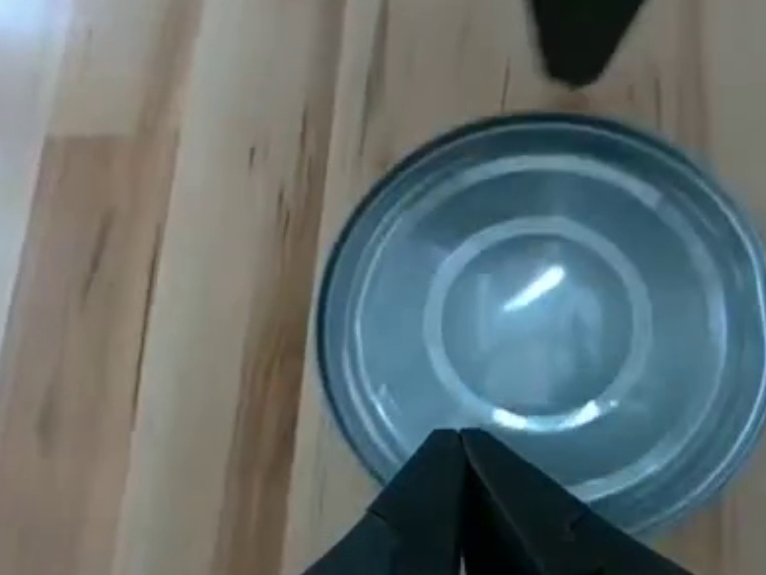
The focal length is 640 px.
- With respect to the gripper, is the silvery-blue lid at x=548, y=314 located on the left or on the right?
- To line up with the silvery-blue lid at x=548, y=314, the gripper must shift right.
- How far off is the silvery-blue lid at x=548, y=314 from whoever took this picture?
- The camera's distance to the silvery-blue lid at x=548, y=314 comes out to 12.4 cm.
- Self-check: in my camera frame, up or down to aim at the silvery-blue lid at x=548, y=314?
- To face the silvery-blue lid at x=548, y=314 head-on, the arm should shift in its camera frame up.
